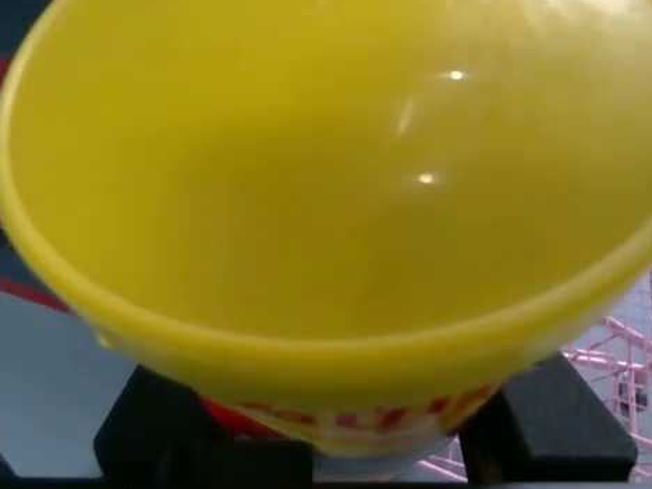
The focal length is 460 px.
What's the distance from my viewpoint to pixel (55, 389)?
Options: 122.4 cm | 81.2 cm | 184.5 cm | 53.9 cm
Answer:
122.4 cm
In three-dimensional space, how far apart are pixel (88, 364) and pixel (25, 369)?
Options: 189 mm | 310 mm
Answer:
189 mm
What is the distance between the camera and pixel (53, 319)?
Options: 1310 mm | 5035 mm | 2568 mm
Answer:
1310 mm
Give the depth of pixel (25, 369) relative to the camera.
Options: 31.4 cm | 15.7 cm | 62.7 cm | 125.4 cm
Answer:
125.4 cm
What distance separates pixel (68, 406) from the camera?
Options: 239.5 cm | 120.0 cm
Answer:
120.0 cm
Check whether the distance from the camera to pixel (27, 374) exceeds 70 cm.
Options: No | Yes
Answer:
Yes
